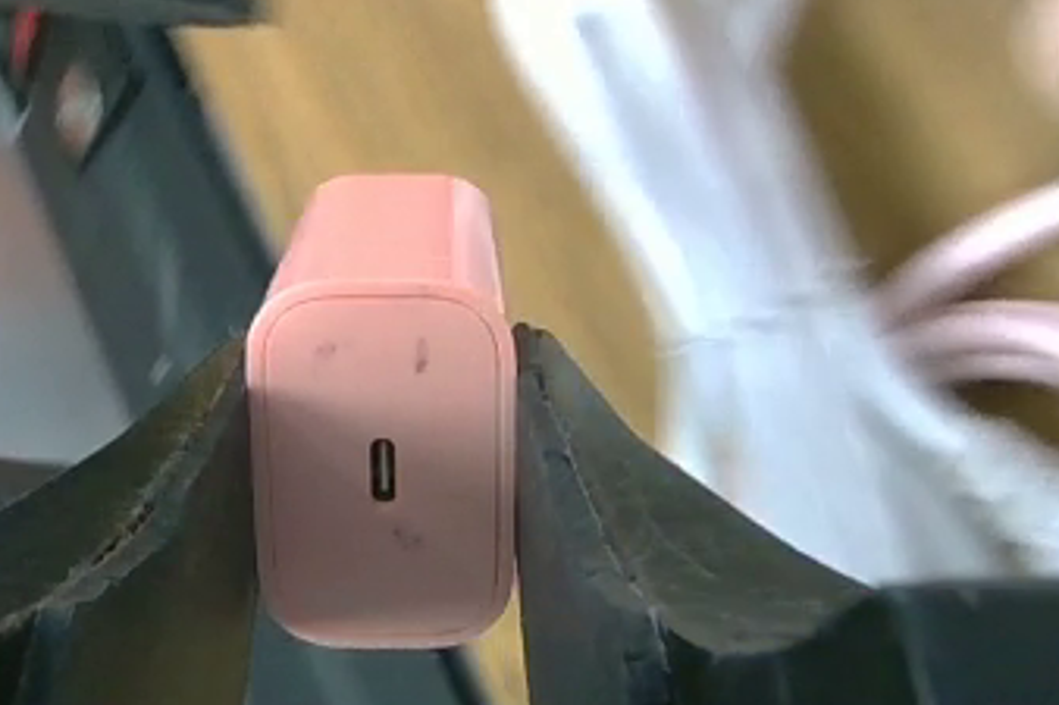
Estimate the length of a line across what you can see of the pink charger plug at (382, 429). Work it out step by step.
True span ≈ 5.6 cm
Endpoints: (382, 177), (382, 647)
Apparent span = 647 - 177 = 470 px
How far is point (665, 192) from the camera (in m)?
0.207
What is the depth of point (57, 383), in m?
0.558
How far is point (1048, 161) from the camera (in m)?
0.213
